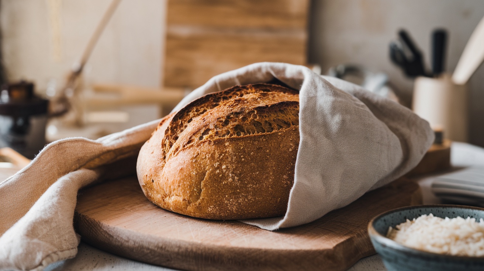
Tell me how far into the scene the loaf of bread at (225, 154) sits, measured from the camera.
about 69.5 cm
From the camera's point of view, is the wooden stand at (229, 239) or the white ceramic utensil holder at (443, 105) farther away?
the white ceramic utensil holder
